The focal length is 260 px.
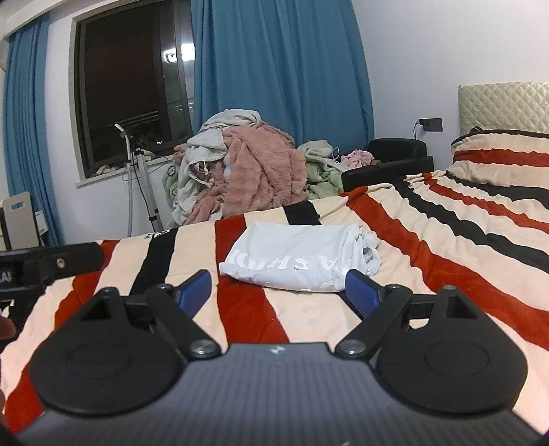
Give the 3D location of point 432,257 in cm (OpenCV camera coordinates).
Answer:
(30.9, 9.0, 44.5)

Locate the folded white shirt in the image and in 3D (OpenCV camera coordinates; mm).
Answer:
[298,257], at (35, 83, 462)

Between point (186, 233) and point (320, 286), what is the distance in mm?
439

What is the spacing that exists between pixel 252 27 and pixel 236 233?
1652mm

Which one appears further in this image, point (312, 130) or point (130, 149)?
point (312, 130)

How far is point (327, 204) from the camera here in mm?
761

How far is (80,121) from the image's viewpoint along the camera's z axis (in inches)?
55.89

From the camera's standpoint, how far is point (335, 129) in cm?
190.2

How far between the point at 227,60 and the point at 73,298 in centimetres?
169.3

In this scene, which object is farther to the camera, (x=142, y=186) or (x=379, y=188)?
(x=142, y=186)

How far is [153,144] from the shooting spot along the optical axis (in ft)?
5.564

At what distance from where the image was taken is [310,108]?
70.85 inches

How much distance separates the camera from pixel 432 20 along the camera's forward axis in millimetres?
1017

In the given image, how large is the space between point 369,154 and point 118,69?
2014 millimetres

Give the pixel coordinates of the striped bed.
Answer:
[446, 240]

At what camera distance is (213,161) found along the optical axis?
4.184 ft

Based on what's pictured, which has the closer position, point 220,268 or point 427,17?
point 220,268

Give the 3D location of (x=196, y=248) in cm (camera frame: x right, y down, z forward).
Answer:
(-20.9, 9.0, 61.4)

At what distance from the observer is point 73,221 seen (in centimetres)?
149.2
